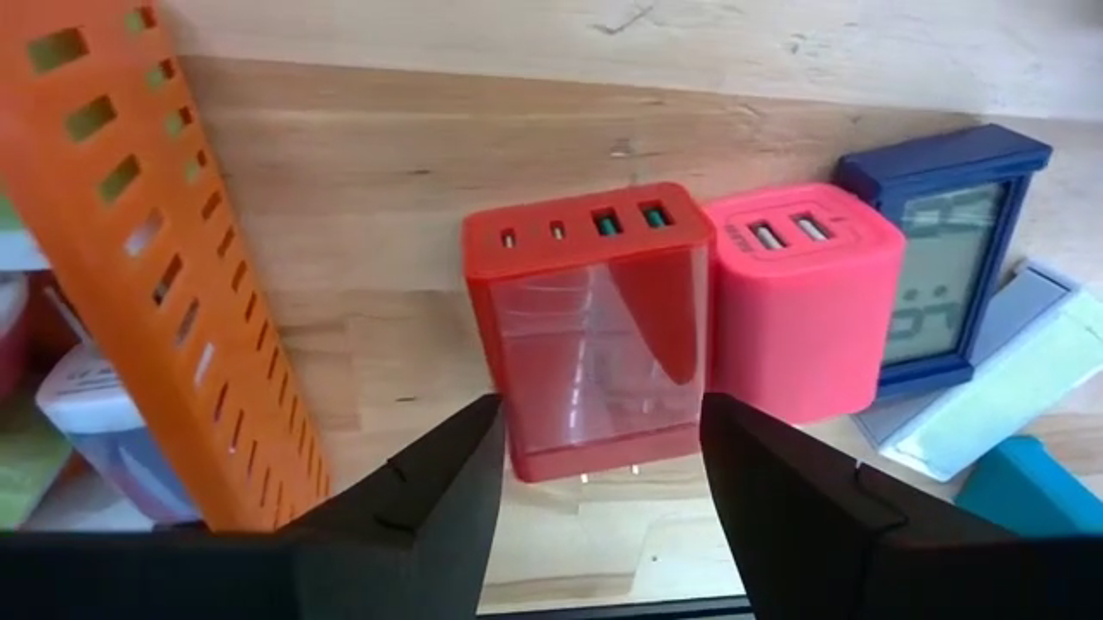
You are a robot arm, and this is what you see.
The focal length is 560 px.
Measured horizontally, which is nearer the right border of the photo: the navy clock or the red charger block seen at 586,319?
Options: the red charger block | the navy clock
the navy clock

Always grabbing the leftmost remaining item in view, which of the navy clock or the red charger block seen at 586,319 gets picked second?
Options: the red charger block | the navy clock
the navy clock

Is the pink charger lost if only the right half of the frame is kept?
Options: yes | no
no

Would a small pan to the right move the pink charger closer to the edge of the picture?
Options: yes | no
no

